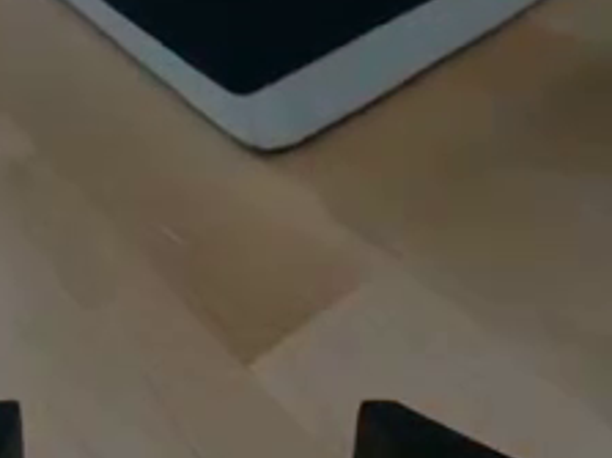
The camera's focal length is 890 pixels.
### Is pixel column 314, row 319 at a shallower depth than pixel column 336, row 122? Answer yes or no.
yes

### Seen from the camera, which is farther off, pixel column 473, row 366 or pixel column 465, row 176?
I'd go with pixel column 465, row 176.

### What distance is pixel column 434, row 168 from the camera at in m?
0.246 m from the camera.

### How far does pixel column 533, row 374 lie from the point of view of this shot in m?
It's about 0.198 m away.

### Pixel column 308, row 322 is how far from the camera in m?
Somewhere near 0.217 m.

